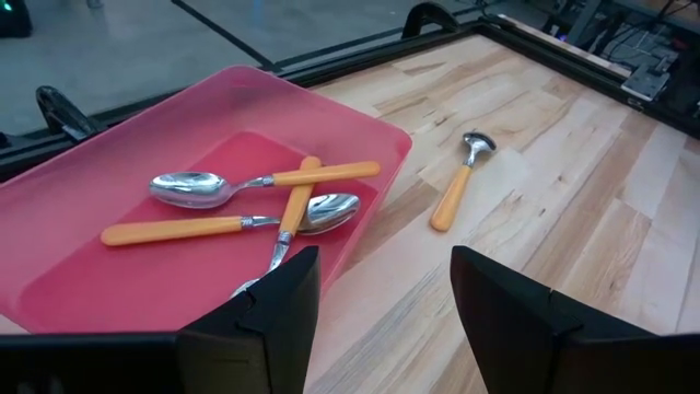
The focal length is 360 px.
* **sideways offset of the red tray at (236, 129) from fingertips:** 13.1 cm left.
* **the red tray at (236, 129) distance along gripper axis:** 26.8 cm.
